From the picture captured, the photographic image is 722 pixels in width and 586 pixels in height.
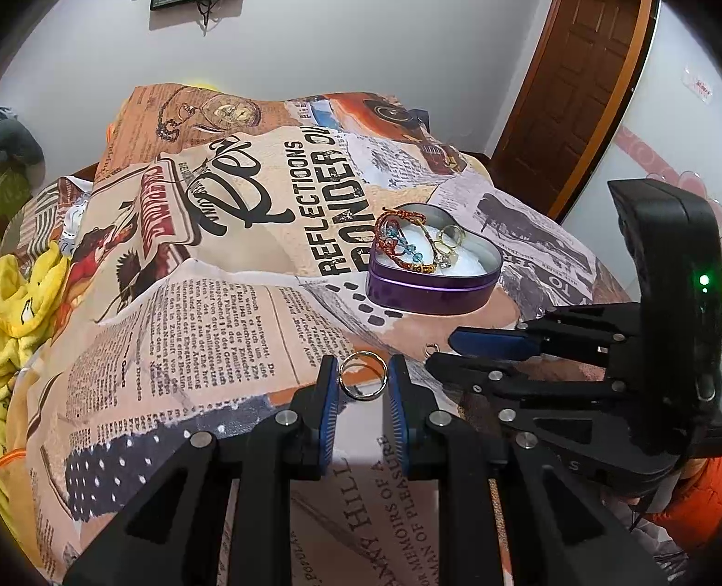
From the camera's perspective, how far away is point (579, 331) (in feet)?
0.400

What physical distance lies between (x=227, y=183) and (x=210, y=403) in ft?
0.735

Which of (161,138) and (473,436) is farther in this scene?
(161,138)

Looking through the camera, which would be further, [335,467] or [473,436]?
[335,467]

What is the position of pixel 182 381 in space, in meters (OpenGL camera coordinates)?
(-0.080, -0.039, -0.104)

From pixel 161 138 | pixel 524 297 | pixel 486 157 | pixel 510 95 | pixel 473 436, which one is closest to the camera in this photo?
pixel 473 436

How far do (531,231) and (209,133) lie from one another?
1.675 feet

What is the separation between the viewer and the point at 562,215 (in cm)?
102.7

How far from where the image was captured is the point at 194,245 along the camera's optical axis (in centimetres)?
18.2

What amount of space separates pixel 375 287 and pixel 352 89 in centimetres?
149.1

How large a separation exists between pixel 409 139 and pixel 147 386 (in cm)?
67.3

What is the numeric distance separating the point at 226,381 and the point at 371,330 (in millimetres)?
97

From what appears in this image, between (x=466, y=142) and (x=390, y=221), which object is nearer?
(x=390, y=221)

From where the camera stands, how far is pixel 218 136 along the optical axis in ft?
1.179

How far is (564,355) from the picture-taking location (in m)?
0.129

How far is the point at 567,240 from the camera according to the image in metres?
0.307

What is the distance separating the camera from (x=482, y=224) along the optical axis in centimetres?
28.5

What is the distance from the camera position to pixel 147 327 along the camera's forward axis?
11.6 centimetres

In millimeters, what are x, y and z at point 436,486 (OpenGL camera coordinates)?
(33, -84, -100)

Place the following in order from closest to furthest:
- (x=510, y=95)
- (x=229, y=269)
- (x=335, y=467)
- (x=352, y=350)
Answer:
(x=335, y=467), (x=352, y=350), (x=229, y=269), (x=510, y=95)

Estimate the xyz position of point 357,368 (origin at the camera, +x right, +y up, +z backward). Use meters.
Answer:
(-0.002, -0.037, -0.136)

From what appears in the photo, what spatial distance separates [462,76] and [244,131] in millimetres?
1686

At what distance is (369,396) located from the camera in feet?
0.409
